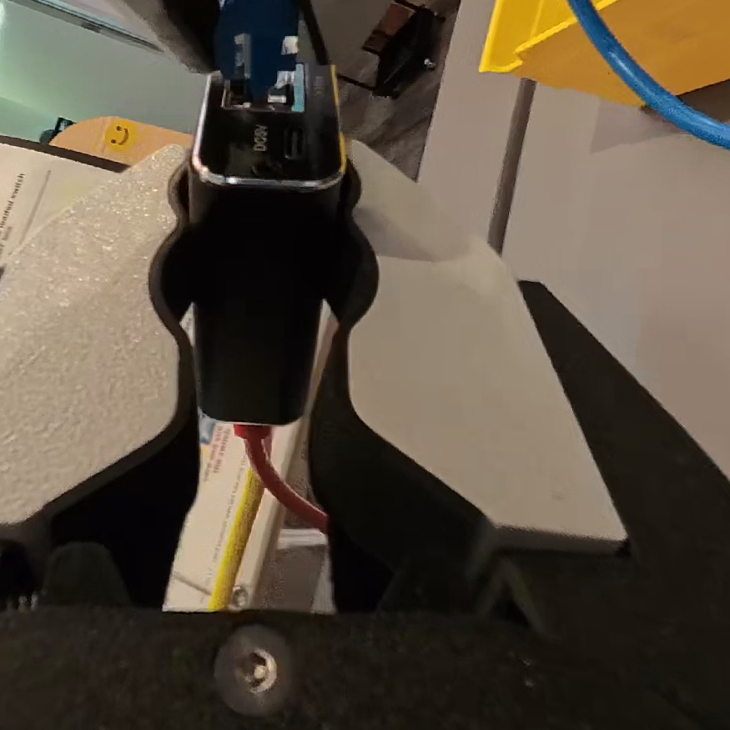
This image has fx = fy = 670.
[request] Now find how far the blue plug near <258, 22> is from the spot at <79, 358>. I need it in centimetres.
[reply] About 5.2cm.
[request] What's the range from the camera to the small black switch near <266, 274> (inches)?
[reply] Looks like 4.0in.
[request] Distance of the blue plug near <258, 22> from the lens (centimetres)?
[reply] Approximately 8.7cm.
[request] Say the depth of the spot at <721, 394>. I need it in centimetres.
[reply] The depth is 34.0cm.
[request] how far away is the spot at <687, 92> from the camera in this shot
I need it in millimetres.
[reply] That's 380mm.
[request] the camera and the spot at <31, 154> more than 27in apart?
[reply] No.
